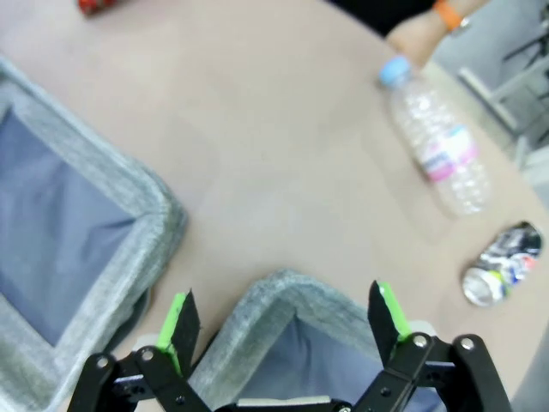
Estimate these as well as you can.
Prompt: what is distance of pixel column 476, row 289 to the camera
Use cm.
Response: 28.8

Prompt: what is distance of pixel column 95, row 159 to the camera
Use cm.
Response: 25.2

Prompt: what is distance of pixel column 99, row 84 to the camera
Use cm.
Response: 27.2

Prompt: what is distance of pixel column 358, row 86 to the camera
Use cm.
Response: 31.1

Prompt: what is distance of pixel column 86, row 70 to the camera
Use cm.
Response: 27.2

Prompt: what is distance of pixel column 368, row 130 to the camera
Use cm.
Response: 30.4

